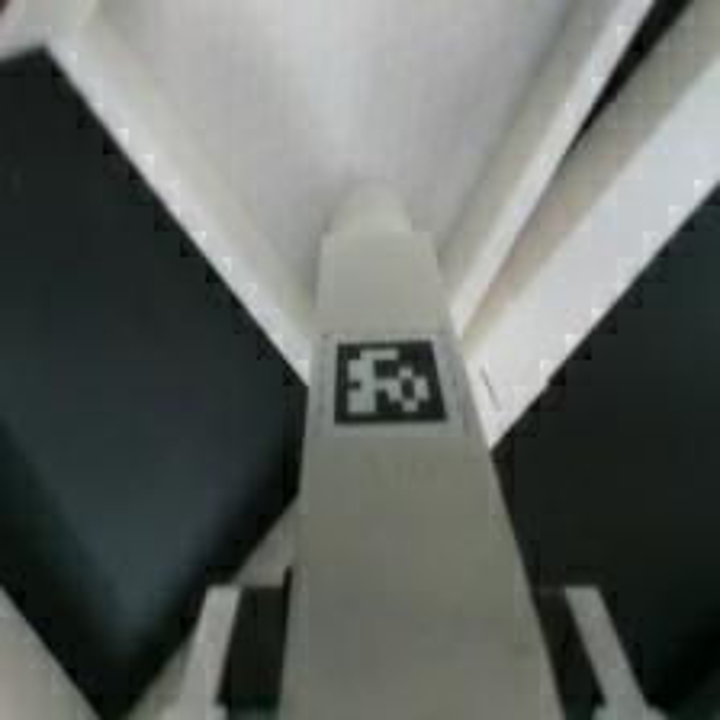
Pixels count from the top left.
The spot at column 59, row 515 appears at a camera distance of 20.4 cm.
Along the camera's viewing axis, the spot at column 644, row 40 is 17.3 cm out.
In camera coordinates, the spot at column 216, row 567 has a depth of 21.3 cm.
In camera coordinates, the spot at column 509, row 255 has a depth of 17.5 cm.
Looking at the spot at column 499, row 290 and the spot at column 557, row 126, the camera sits closer to the spot at column 557, row 126.
The range from the camera to the spot at column 548, row 499 is 21.3 cm.
Going straight from the spot at column 216, row 567 to the spot at column 644, row 40 covers 19.6 cm.
In the real scene, the spot at column 548, row 499 and the spot at column 509, row 255 are separated by 7.1 cm, point to point.
